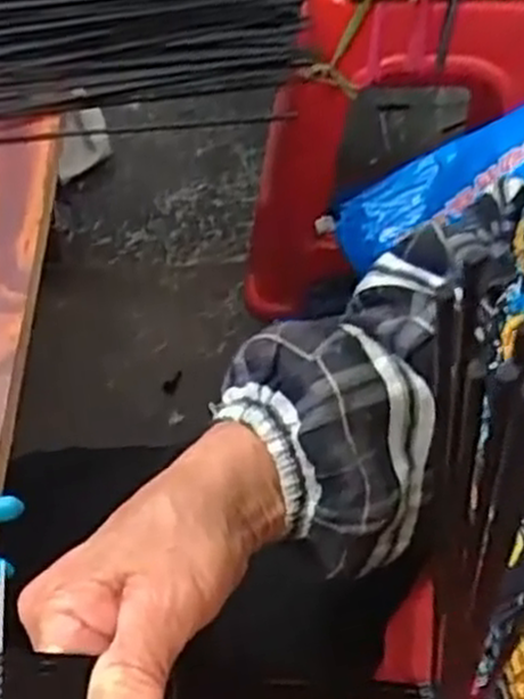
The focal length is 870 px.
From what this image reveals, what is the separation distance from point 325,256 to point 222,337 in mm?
198

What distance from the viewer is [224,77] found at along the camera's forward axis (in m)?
1.003

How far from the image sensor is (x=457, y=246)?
40.5 cm

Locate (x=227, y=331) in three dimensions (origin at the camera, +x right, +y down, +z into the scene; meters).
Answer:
(-0.058, -0.023, 1.400)

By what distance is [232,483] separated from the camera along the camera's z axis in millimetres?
333

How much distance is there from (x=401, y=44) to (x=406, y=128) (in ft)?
1.965

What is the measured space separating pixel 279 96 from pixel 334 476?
845 mm

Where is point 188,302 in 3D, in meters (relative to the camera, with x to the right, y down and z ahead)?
(-0.121, -0.071, 1.432)

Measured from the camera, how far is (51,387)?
1.275m

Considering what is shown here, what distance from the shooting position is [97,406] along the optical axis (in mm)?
1282

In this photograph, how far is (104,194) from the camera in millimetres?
1546

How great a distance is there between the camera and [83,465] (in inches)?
21.66

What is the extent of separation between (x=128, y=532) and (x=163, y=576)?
0.081 ft

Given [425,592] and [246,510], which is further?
[425,592]

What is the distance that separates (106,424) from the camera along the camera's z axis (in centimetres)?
126.6

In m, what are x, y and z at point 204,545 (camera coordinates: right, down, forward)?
(-0.020, 0.070, 0.301)

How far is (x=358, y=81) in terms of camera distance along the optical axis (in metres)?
1.107

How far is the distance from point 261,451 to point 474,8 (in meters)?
0.796

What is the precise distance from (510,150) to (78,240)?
2.450 ft
